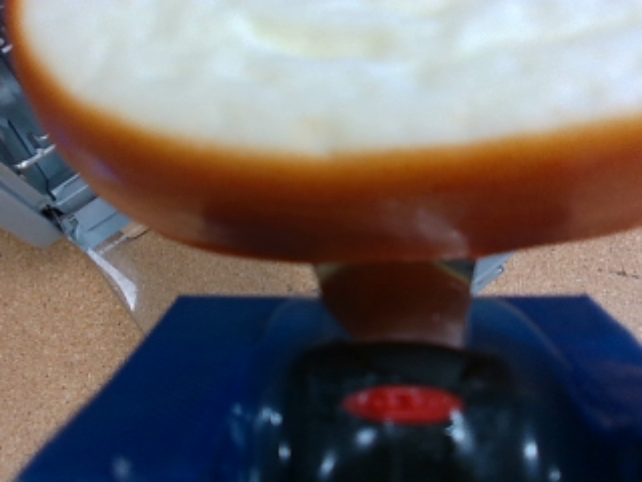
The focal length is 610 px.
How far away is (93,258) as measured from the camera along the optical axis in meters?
0.38

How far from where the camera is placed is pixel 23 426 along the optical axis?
0.40 metres

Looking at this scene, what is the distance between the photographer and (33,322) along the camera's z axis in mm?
421

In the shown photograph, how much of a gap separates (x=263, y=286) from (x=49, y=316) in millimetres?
147

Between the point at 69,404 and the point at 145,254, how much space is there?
0.359ft

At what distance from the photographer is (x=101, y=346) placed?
415mm

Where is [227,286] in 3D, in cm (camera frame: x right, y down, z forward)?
(-7.2, 3.2, 42.3)

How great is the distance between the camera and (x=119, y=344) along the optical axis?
0.41 m

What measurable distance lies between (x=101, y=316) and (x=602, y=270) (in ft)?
1.12

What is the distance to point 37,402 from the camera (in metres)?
0.41

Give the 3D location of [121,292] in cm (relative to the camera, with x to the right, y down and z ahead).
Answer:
(-14.5, 3.6, 42.4)

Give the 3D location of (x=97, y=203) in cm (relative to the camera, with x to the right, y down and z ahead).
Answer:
(-13.9, -2.1, 36.6)

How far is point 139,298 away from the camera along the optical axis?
0.42m

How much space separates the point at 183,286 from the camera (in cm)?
42.4

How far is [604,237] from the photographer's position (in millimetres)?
425

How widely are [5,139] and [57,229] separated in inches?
2.45
